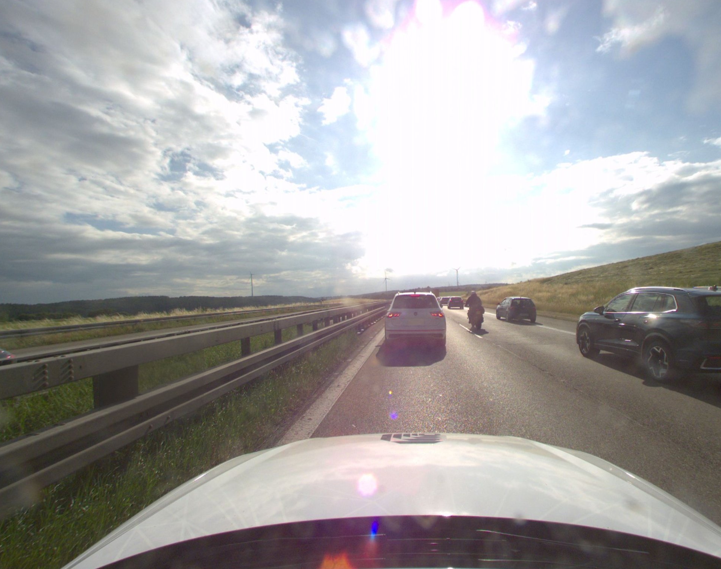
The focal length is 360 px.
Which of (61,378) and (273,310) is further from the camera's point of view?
(273,310)

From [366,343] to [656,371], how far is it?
7892 millimetres

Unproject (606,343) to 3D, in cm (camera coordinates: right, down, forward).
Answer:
(534, 126, 724)

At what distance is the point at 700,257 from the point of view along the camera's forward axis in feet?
172

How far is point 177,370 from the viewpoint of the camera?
522 centimetres

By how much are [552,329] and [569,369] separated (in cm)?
931

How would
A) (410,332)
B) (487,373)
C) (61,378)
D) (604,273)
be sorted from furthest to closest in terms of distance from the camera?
1. (604,273)
2. (410,332)
3. (487,373)
4. (61,378)

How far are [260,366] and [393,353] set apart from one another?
4915mm

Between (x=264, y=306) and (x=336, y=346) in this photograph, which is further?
(x=264, y=306)

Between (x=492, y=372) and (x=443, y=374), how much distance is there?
3.20 ft

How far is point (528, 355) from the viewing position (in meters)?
8.53

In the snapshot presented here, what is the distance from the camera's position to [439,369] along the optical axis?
7.24 metres

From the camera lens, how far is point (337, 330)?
427 inches

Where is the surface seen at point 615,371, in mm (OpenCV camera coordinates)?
(4917, 1656, 6398)

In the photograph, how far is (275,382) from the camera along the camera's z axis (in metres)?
5.50

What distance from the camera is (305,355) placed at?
758cm

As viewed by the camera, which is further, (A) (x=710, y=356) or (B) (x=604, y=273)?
(B) (x=604, y=273)

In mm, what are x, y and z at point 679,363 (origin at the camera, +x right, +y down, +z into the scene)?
(4997, 1216, 5083)

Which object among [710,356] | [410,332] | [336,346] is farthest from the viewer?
[410,332]

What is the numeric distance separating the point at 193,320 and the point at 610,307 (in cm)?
2831

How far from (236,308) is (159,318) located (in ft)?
43.3

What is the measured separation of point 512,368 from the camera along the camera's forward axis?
705cm

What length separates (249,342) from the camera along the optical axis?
236 inches
